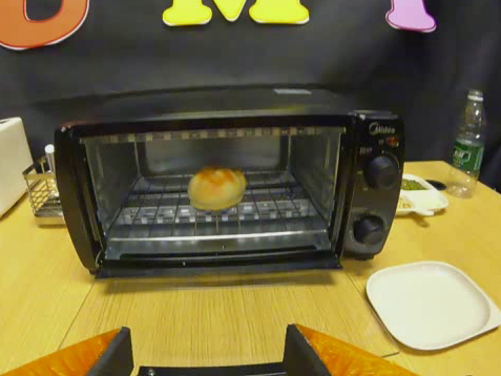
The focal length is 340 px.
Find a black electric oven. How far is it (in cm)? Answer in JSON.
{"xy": [311, 147], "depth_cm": 38.1}
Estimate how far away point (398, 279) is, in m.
0.32
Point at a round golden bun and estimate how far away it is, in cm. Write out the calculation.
Location: (217, 184)
Opposite edges: (189, 186), (244, 192)
Size in pixels = sqrt((244 - 189)^2 + (192 - 186)^2) = 55 px
True size: about 6.3 cm
Depth = focal length * true size / size in pixels = 340 * 6.3 / 55 = 38.9 cm
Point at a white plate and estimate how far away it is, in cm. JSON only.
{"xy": [433, 307], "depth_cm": 26.7}
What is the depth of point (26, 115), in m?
0.70
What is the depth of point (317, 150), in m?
0.36
